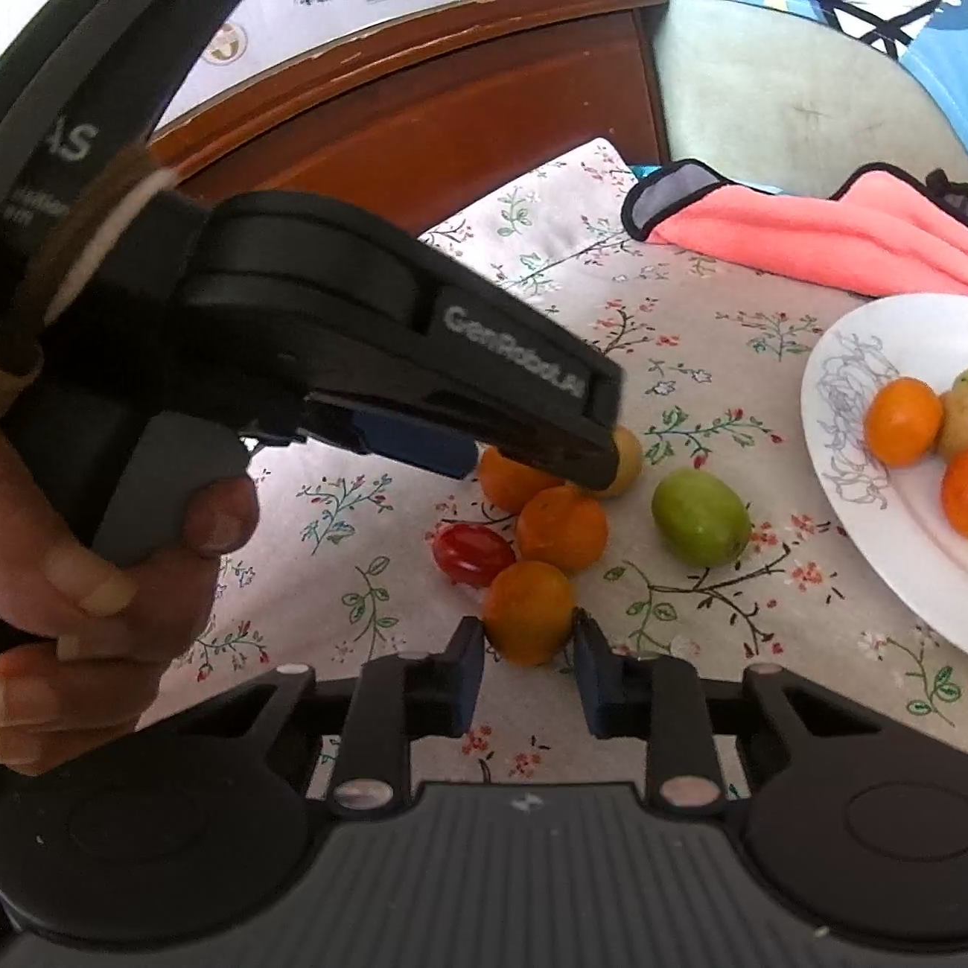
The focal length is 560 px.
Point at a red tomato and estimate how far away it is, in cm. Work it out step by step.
Location: (473, 553)
Endpoints: (445, 574), (492, 529)
Apparent size = sqrt((492 - 445)**2 + (574 - 529)**2) = 65 px
Physical size ~ 2.2 cm
Distance from the camera = focal length * physical size / apparent size = 560 * 2.2 / 65 = 19.0 cm
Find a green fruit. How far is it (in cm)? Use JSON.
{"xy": [700, 514], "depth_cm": 16.3}
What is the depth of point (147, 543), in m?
0.085
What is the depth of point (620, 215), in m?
0.343
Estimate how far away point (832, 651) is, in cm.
14.5
